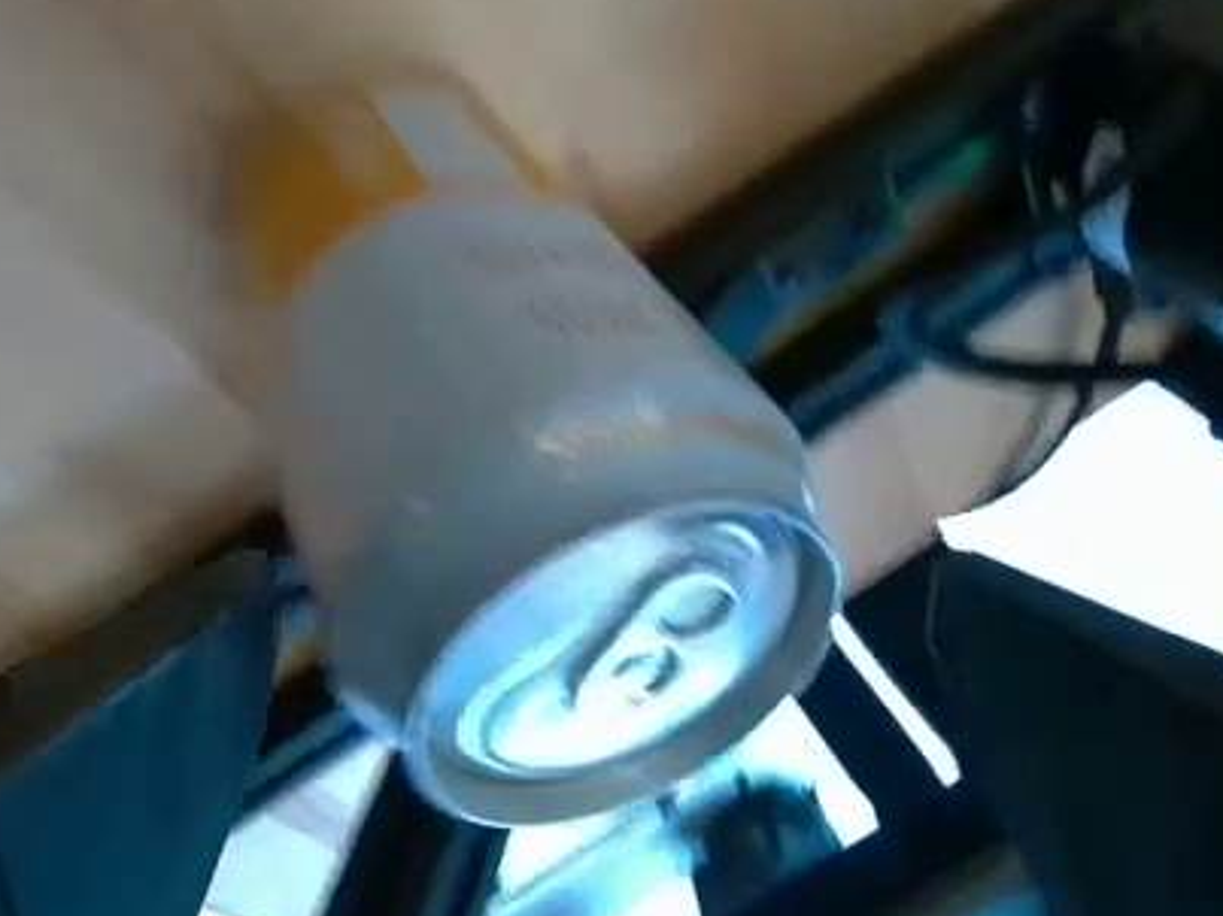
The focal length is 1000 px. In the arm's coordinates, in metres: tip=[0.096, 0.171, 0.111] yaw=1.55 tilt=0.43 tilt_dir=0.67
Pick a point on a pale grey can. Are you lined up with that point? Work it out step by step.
Pale grey can: at (550, 565)
Going straight down, the gripper lands at: (622, 573)
Gap right in the image ≈ -0.008 m
Gap up in the image ≈ 0.005 m
Image right, in the arm's axes = (cos(yaw), sin(yaw)) = (cos(1.55), sin(1.55)) = (0.021, 1.000)
Image up, in the arm's axes = (-sin(yaw), cos(yaw)) = (-1.000, 0.021)
Move = gap right × image right + gap up × image up = -0.008 × (0.021, 1.000) + 0.005 × (-1.000, 0.021) = (-0.005, -0.008) m
Target = tip + move = (0.096, 0.171) + (-0.005, -0.008) = (0.091, 0.163) m
Distance to move = √((-0.005)² + (-0.008)²) = 0.009 m
Lined up (within 0.02 m)? 0.009 < 0.02, so yes
